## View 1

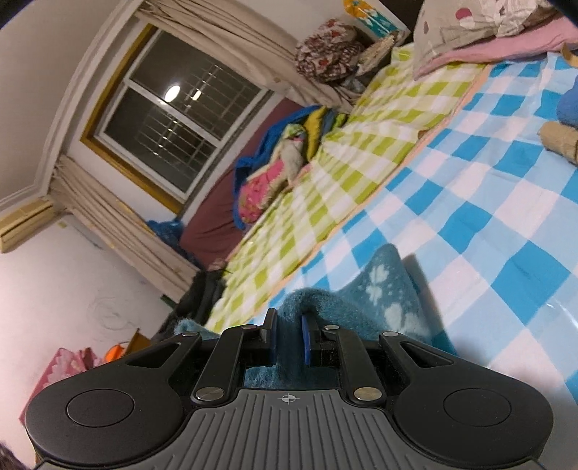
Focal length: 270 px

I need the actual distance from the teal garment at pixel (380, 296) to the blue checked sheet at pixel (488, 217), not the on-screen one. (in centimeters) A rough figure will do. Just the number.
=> 14
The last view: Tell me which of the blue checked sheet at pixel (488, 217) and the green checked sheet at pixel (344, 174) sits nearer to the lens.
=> blue checked sheet
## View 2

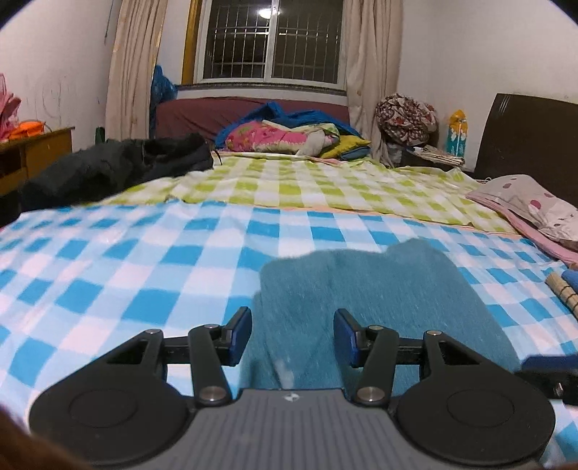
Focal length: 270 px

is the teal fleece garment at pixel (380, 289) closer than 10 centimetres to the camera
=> No.
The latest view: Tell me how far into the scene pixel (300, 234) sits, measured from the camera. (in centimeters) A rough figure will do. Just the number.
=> 46
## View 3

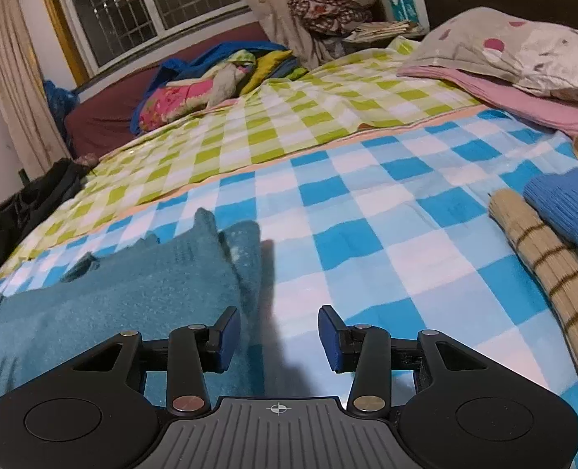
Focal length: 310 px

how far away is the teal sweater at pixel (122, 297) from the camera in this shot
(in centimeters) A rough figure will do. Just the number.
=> 23
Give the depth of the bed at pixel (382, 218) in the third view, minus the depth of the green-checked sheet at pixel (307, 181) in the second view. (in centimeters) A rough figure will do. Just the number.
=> -48
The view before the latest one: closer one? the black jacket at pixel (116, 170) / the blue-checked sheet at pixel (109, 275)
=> blue-checked sheet
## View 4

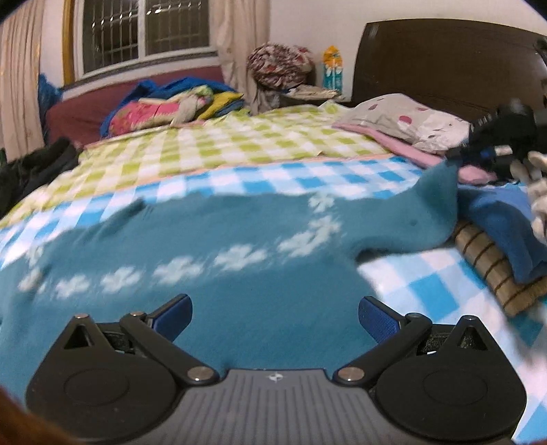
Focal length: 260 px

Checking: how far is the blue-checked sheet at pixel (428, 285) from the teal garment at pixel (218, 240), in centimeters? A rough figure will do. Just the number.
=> 26
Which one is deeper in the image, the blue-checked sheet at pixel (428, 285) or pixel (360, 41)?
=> pixel (360, 41)
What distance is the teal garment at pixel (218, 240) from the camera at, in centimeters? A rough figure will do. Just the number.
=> 31
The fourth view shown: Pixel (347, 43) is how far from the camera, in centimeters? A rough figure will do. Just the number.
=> 141
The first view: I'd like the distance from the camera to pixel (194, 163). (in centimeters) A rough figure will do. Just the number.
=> 228
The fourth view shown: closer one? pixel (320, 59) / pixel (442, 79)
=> pixel (442, 79)
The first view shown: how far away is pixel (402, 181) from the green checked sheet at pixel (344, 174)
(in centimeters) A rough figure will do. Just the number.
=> 26
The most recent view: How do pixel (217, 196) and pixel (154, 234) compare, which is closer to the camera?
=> pixel (154, 234)
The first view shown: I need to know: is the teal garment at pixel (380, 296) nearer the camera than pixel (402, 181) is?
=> Yes.
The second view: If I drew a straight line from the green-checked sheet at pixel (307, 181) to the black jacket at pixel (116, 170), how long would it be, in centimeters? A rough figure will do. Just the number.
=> 54
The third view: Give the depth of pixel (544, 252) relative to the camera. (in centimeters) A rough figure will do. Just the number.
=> 15
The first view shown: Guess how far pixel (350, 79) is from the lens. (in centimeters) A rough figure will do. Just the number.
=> 150
